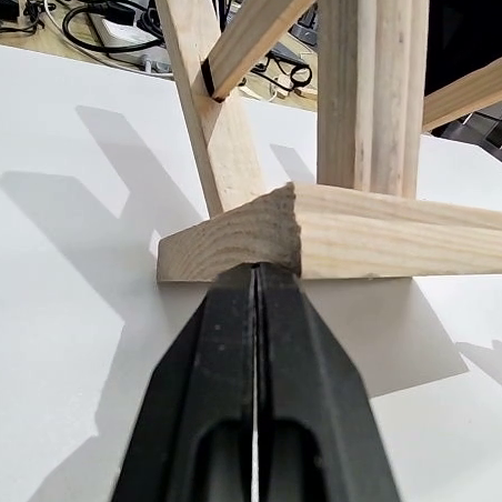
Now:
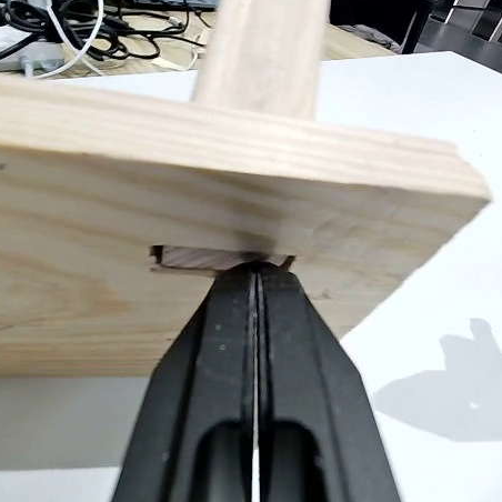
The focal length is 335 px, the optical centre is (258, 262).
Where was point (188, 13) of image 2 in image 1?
[269, 59]
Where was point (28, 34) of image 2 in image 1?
[154, 39]
